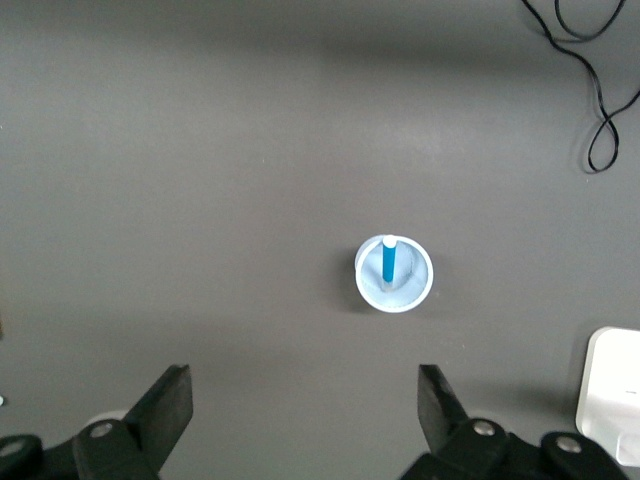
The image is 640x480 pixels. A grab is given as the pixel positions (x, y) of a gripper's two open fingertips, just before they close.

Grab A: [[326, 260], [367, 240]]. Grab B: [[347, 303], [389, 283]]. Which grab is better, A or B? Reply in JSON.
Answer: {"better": "B", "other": "finger_hits_object"}

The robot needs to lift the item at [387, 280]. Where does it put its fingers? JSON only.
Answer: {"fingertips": [[373, 309], [434, 274]]}

